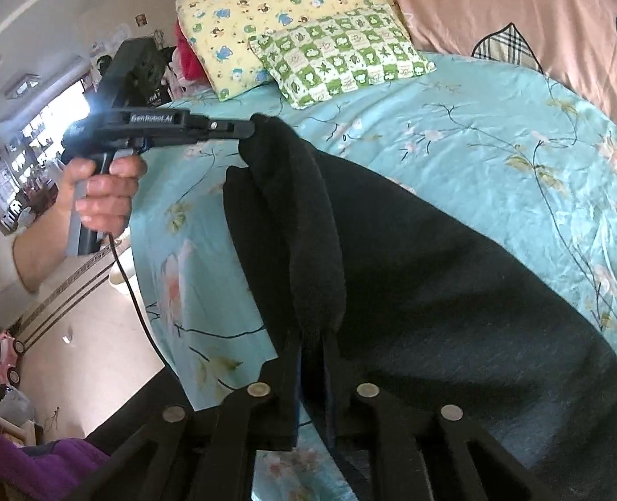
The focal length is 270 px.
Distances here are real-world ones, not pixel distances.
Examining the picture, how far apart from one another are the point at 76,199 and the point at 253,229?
7.01 inches

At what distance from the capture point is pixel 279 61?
1.527 ft

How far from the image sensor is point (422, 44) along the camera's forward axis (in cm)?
50.1

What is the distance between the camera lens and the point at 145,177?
42.1 cm

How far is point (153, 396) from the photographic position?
0.866 ft

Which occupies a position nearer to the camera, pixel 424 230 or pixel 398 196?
pixel 424 230

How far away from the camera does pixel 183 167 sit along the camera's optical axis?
1.319 feet

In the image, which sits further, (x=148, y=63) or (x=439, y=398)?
(x=148, y=63)

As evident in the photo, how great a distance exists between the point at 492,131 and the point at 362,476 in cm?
39.6

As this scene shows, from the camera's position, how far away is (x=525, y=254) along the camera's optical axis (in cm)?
16.6

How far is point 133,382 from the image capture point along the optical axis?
3.233 feet

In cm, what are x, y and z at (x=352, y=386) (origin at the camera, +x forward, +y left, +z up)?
(8.1, -1.4, -4.4)

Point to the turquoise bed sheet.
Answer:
[533,160]

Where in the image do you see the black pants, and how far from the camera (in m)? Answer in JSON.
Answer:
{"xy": [444, 293], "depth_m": 0.136}

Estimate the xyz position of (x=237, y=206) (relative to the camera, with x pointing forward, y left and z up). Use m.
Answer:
(0.248, 0.066, 0.041)

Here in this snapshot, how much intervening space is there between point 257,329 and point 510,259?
17.0cm

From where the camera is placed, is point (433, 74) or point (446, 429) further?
point (433, 74)

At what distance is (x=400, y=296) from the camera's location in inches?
5.83

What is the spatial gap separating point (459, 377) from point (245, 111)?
57.5 cm
